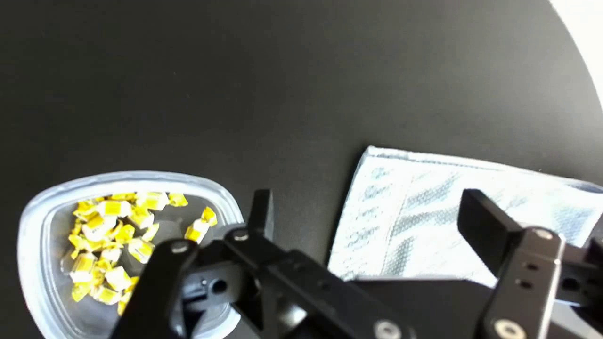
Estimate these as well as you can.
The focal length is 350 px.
1. Is the point at column 98, row 237 nearer to the point the photo was taken from than the point at column 281, row 275? Yes or no?
no
2. What's the camera depth reading for the point at column 203, row 221? Answer in a sentence.
The estimated depth of the point at column 203, row 221 from the camera is 34.3 cm.
3. Depth reading at the point at column 120, row 80? Answer in a sentence.
The z-distance from the camera to the point at column 120, row 80 is 30.6 cm.
4. Kindly provide the distance between the point at column 289, row 47 and the point at column 32, row 86. Answer in a sentence.
The distance of the point at column 289, row 47 from the point at column 32, row 86 is about 22.5 cm.
5. Which object lies further away from the lens, the point at column 227, row 246 or the point at column 32, row 86? Answer in a sentence.
For the point at column 227, row 246 versus the point at column 32, row 86, the deeper object is the point at column 32, row 86.
6. The point at column 289, row 47 — depth? Answer in a sentence.
The point at column 289, row 47 appears at a camera distance of 33.0 cm.
